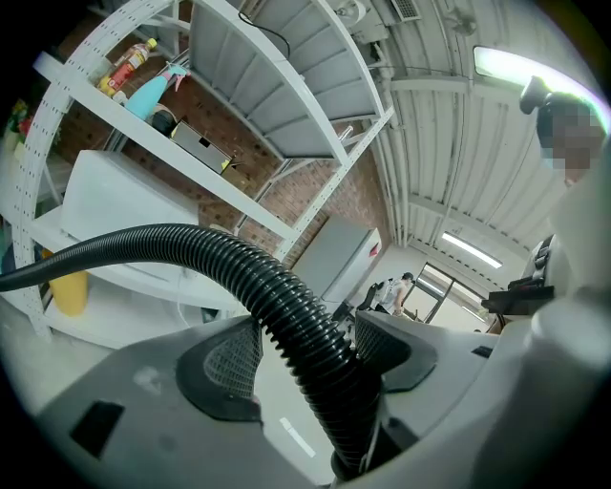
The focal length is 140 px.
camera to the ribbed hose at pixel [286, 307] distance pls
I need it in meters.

0.09 meters from the camera.

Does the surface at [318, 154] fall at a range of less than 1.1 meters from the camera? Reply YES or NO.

YES

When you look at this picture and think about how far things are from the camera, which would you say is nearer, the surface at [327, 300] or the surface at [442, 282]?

The surface at [327, 300] is in front.

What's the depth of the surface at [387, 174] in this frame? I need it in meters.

1.82 meters, roughly.

